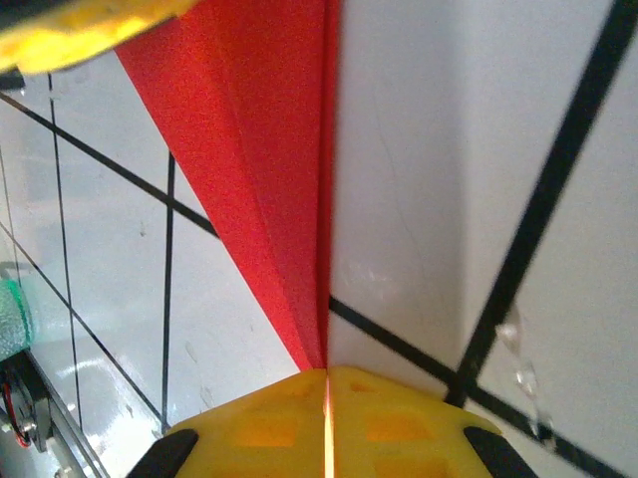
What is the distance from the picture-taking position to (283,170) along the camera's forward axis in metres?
0.088

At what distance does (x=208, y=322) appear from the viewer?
12.6 cm

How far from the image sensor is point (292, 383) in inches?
3.18

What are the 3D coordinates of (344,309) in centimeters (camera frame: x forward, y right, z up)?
(8.8, 0.6, -1.5)

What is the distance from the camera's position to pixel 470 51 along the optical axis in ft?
0.197

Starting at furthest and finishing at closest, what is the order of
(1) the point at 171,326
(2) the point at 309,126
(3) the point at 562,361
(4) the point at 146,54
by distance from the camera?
1. (1) the point at 171,326
2. (4) the point at 146,54
3. (2) the point at 309,126
4. (3) the point at 562,361

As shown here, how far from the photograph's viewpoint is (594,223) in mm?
54

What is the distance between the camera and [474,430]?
62 mm

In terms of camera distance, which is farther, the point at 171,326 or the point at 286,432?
the point at 171,326

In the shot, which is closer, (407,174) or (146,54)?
(407,174)

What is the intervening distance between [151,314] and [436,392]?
4.61 inches

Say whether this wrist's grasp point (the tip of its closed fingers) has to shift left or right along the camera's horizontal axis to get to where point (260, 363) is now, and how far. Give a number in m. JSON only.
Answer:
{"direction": "left", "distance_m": 0.019}

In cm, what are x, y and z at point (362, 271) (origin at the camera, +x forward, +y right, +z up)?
(8.2, 0.9, -0.6)

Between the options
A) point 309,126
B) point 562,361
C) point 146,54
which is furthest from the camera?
point 146,54

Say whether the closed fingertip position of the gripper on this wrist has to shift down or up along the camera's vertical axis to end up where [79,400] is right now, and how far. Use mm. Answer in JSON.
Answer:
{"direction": "down", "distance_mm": 67}

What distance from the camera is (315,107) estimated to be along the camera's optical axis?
81mm

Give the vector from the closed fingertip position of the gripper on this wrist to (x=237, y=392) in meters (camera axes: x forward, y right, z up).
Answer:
(0.031, -0.028, -0.013)

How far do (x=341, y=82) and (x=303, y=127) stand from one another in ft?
0.041

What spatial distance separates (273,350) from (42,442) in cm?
33.6

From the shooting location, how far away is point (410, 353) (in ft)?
0.259

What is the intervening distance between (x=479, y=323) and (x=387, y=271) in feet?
0.064

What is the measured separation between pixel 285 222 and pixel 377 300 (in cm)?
2.8

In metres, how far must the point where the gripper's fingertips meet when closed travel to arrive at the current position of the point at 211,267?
0.051

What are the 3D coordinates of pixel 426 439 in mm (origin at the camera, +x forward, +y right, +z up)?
(62, 17, -31)

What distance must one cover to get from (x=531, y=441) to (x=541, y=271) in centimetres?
3.0

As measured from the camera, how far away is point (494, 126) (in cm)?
6.0

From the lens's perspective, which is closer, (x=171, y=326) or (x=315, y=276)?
(x=315, y=276)
